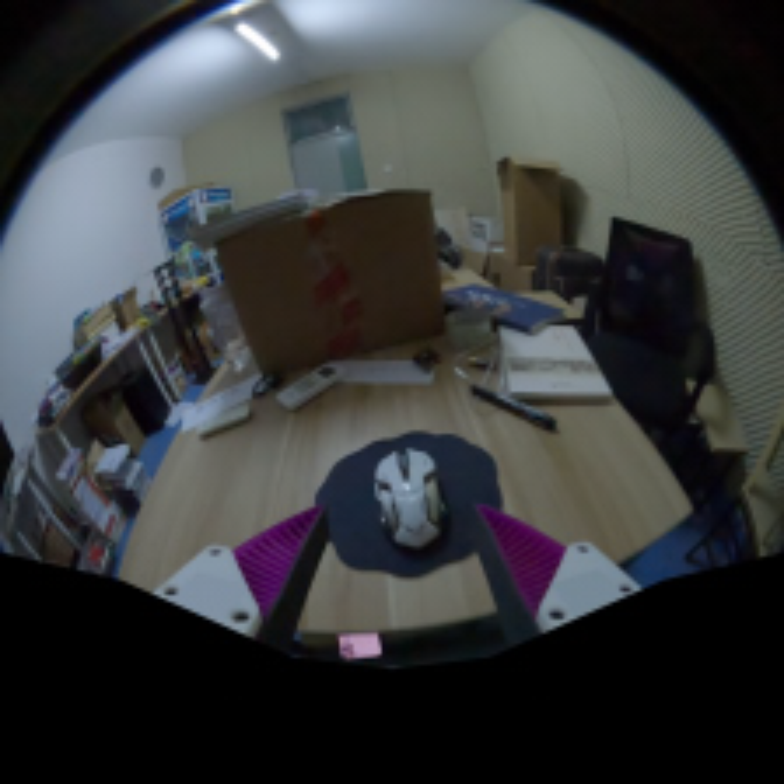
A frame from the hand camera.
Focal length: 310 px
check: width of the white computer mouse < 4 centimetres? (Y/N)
N
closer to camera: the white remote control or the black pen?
the black pen
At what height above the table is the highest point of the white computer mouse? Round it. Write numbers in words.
four centimetres
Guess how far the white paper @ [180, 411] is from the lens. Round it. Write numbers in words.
one hundred ninety-eight centimetres
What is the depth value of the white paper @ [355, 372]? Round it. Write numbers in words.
fifty-eight centimetres
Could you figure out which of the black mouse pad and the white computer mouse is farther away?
the black mouse pad
